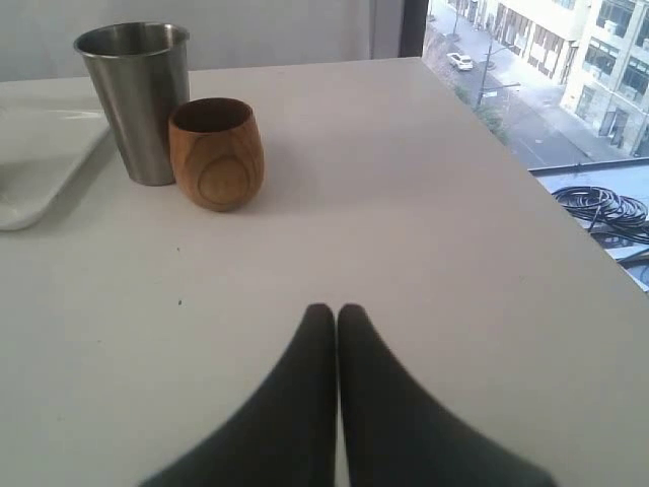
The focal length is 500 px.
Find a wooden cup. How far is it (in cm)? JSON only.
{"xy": [217, 152], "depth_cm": 38.2}
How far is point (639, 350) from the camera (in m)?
0.320
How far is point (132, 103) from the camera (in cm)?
40.1
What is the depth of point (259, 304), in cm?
34.3
